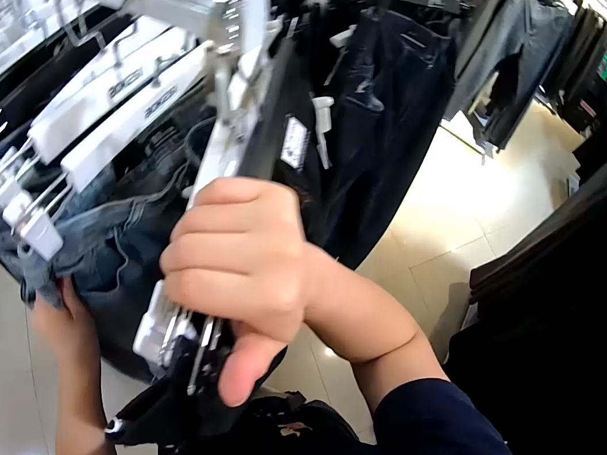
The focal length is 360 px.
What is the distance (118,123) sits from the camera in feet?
0.725

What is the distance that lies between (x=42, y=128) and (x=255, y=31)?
182mm

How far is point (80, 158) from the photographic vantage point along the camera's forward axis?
20.3 cm

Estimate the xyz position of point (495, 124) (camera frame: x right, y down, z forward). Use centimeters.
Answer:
(110.1, -54.7, 171.6)

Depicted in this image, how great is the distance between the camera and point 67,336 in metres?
0.283

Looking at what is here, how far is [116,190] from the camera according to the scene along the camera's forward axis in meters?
0.300

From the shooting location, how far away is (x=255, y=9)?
0.154m

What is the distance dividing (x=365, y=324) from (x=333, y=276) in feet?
0.207

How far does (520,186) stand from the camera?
2008 millimetres

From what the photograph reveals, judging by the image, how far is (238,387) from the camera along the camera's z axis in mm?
132

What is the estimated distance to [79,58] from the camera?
0.249 m

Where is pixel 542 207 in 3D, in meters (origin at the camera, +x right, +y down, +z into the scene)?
(1.591, -0.105, 1.935)

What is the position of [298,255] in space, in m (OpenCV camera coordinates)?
(-0.002, 0.013, 0.165)

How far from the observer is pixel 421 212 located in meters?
1.769
